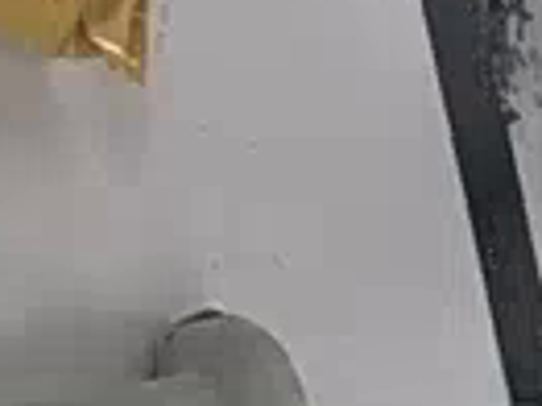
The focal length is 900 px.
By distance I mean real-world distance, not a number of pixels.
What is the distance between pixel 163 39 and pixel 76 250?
11.1 cm

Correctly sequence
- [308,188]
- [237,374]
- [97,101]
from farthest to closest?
1. [308,188]
2. [97,101]
3. [237,374]

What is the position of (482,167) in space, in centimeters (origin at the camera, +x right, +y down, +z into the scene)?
(48.1, -8.0, 222.5)

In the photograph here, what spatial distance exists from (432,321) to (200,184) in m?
0.182

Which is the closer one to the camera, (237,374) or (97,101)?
(237,374)

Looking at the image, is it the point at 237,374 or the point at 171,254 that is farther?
the point at 171,254

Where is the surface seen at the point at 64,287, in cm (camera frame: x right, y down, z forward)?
(-7.7, 3.2, 32.6)

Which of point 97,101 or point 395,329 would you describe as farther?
point 395,329

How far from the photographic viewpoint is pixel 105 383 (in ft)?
1.086

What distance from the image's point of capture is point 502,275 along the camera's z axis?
220.5 cm

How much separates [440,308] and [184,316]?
0.645 feet

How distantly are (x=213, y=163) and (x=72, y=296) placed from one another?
0.102 meters

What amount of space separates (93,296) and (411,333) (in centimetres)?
21.3

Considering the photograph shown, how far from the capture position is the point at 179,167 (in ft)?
1.266

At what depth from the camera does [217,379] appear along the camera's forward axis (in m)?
0.289

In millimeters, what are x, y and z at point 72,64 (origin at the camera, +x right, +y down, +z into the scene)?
(-79, -55, 351)

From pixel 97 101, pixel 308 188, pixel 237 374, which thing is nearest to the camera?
pixel 237 374

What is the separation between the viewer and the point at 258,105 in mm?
433

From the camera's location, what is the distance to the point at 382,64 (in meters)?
0.524

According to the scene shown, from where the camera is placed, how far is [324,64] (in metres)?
0.482

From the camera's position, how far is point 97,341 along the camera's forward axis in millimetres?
333

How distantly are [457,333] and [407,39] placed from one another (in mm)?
173

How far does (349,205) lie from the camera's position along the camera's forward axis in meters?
0.474
